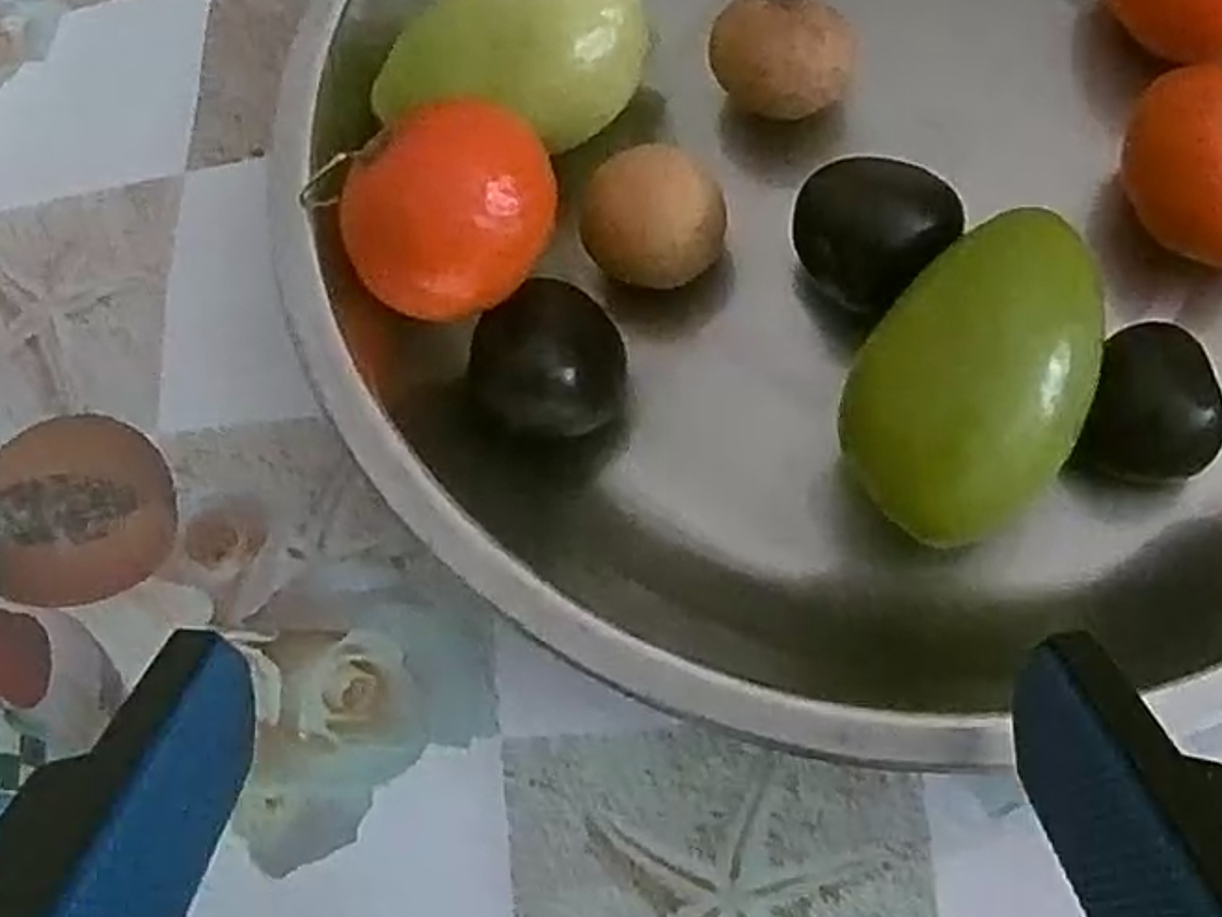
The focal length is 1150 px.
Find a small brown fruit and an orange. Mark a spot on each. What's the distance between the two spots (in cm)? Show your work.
Small brown fruit: pixel (779, 49), depth: about 20.5 cm
Orange: pixel (448, 200), depth: about 17.4 cm
Difference in the image plane: about 6.4 cm
Depth difference = 20.5 - 17.4 = 3.1 cm
Straight-line distance = sqrt(difference in the image plane^2 + depth difference^2) = sqrt(6.4^2 + 3.1^2) = 7.1 cm
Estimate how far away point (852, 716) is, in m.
0.143
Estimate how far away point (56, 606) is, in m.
0.198
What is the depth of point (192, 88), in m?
0.249
